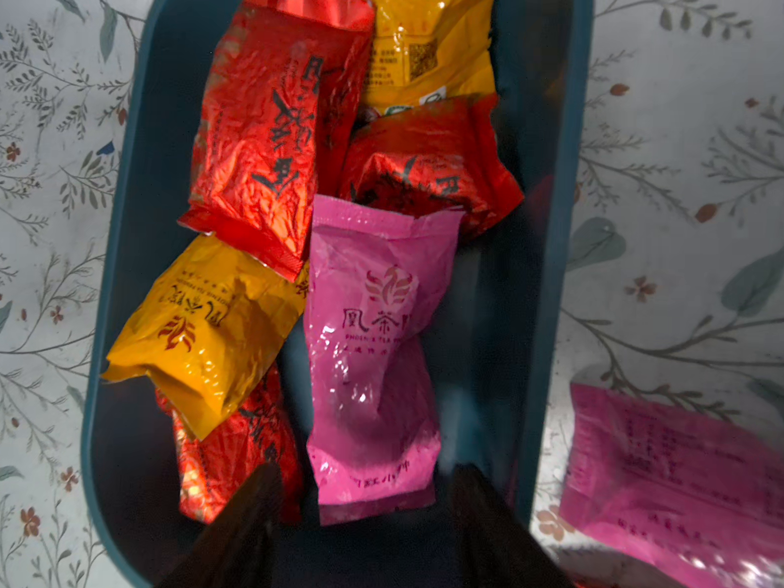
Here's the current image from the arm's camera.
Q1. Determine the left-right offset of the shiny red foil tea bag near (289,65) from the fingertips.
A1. 30 mm left

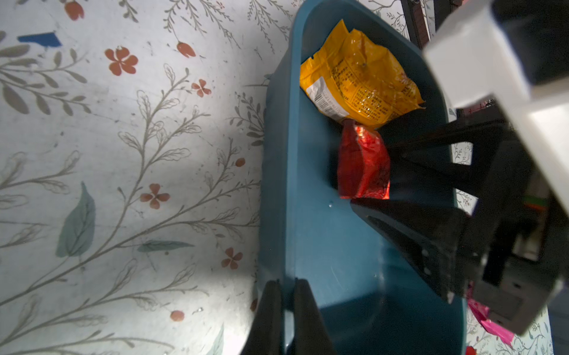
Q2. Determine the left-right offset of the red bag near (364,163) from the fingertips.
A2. 60 mm right

